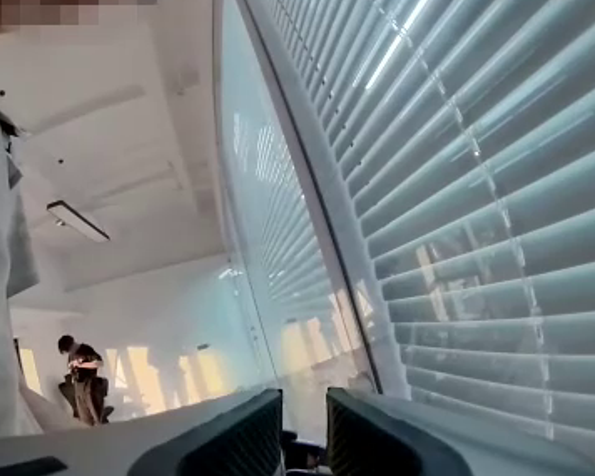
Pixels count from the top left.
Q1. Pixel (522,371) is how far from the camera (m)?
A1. The depth is 0.11 m.

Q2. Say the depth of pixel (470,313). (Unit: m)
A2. I'd estimate 0.14 m.

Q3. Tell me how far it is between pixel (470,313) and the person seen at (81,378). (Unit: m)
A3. It comes to 3.87 m.

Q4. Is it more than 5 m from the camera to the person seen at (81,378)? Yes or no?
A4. No.

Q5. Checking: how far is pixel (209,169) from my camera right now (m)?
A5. Close to 3.61 m.

